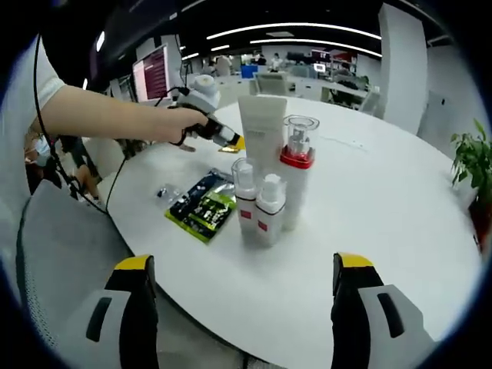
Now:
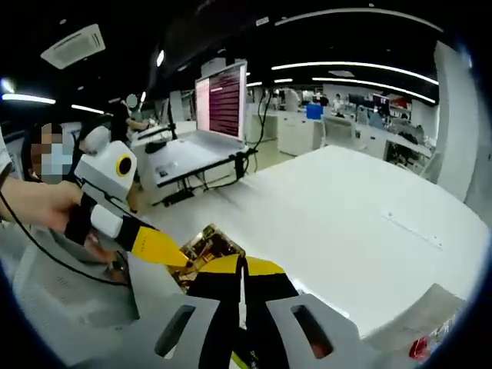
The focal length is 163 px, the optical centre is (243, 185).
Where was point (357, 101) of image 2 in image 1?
[296, 58]
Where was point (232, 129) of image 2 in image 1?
[163, 93]
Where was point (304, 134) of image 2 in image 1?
[241, 93]
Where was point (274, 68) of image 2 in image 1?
[210, 37]
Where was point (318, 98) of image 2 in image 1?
[256, 59]
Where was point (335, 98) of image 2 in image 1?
[273, 57]
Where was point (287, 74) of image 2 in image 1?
[223, 41]
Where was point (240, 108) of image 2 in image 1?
[166, 76]
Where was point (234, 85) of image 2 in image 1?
[161, 61]
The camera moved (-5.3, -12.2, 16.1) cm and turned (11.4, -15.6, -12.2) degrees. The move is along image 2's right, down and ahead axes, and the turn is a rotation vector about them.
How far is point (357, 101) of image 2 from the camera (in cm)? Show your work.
Same point in image 1: (296, 58)
Lens distortion: too large to triangulate
Depth ≈ 363.2 cm
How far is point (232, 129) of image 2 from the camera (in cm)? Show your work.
Same point in image 1: (163, 93)
Lens distortion: too large to triangulate
Depth ≈ 45.6 cm
